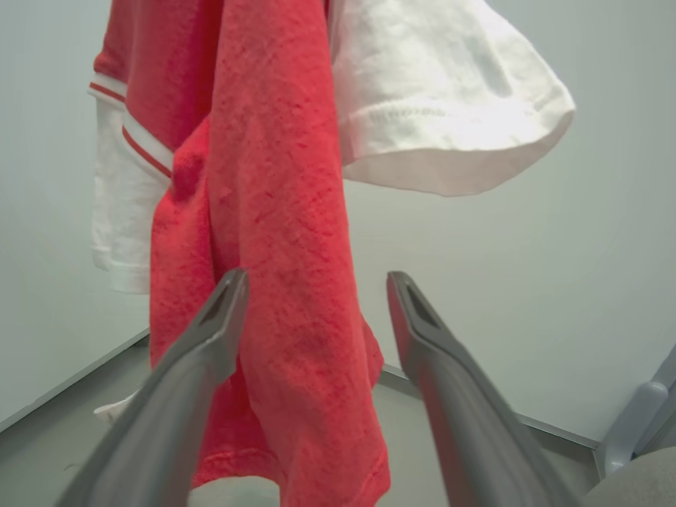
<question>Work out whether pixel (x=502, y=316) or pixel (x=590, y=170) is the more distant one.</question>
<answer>It's pixel (x=502, y=316).</answer>
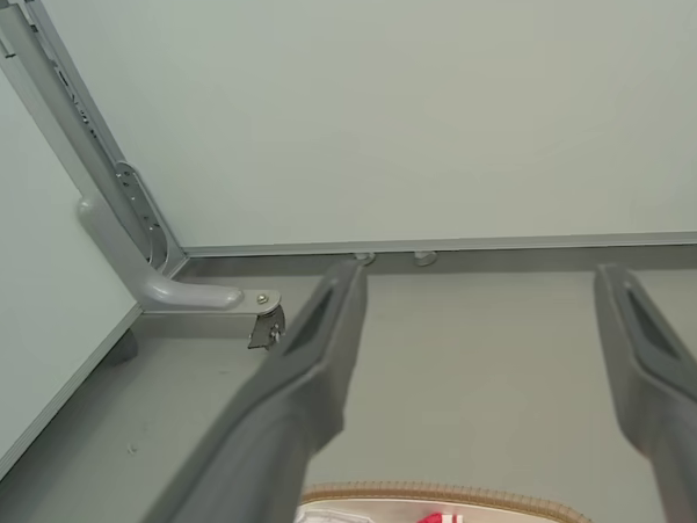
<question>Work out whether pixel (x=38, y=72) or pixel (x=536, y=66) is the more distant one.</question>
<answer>It's pixel (x=38, y=72).</answer>
